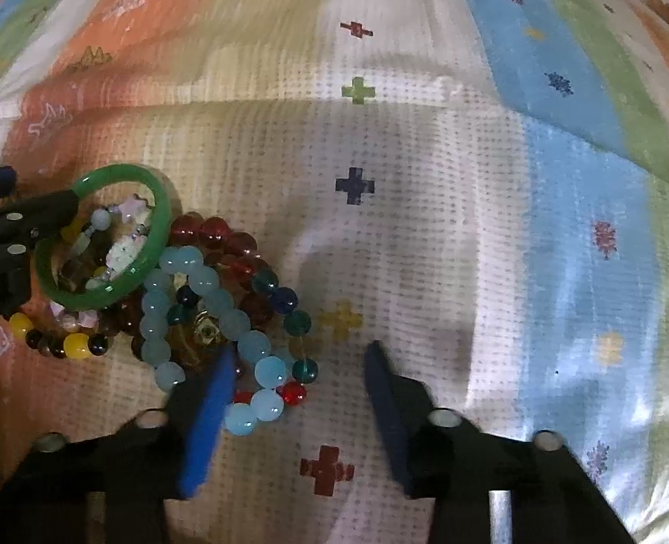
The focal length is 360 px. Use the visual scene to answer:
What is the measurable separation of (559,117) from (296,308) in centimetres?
19.3

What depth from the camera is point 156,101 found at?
16.0cm

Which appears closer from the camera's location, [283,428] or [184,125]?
[283,428]

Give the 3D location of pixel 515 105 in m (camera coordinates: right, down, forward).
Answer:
(0.107, -0.095, 0.169)

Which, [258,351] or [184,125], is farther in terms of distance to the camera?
[184,125]

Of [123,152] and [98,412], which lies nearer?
[98,412]

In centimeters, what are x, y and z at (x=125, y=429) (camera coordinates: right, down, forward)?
(-4.9, 3.8, 6.8)

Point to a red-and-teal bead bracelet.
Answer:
(243,243)

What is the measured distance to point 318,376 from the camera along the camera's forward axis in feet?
0.42

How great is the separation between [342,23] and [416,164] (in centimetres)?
11.0

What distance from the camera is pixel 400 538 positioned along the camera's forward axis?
106mm

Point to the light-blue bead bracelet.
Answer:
[214,304]

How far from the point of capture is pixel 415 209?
145 millimetres

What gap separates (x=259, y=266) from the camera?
131 millimetres

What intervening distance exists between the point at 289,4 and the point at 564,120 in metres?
0.19

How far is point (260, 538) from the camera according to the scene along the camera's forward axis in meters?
0.11

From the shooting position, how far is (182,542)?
10.7 cm

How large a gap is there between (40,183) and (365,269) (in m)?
0.18

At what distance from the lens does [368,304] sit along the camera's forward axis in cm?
13.5
